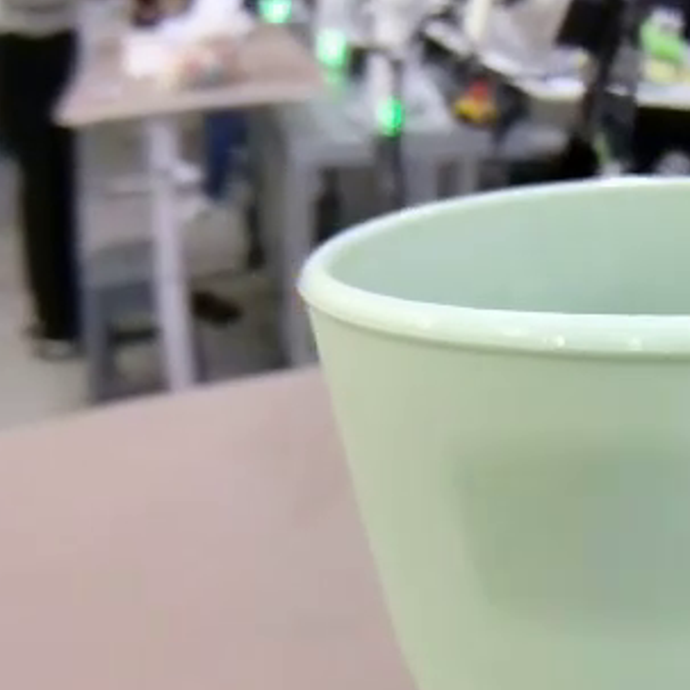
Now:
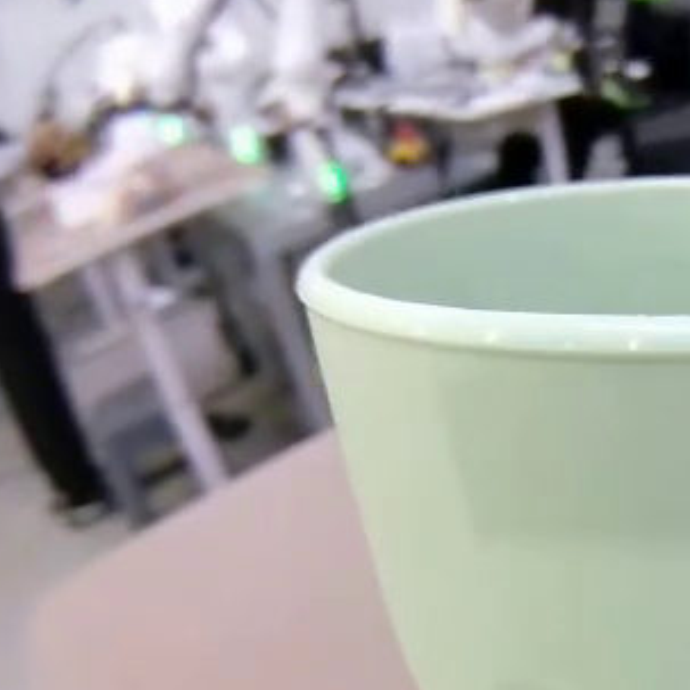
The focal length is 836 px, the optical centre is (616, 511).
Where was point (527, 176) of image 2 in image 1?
[585, 168]
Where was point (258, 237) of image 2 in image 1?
[300, 147]
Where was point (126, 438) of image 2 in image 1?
[111, 293]
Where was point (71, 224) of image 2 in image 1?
[133, 73]
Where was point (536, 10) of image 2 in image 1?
[563, 37]
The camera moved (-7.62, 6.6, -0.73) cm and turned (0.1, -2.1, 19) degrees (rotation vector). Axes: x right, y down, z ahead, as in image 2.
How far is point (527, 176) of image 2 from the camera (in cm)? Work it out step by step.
Match in image 1: (585, 168)
Lens distortion: too large to triangulate
Depth ≈ 254.5 cm
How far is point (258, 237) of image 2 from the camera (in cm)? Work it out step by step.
Match in image 1: (300, 147)
Lens distortion: too large to triangulate
Depth ≈ 170.8 cm
